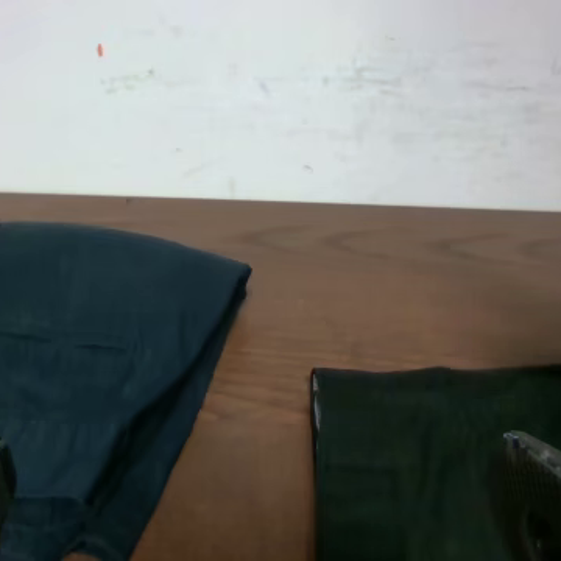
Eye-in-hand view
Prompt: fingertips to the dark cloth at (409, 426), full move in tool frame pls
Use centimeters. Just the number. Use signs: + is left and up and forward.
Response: [-9.2, -14.0, 16.4]

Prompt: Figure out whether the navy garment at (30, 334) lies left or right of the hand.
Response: left

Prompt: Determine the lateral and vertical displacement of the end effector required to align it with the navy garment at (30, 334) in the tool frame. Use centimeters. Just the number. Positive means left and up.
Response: [14.1, -9.6]

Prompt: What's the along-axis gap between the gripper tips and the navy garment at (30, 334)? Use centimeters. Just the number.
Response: 19.7

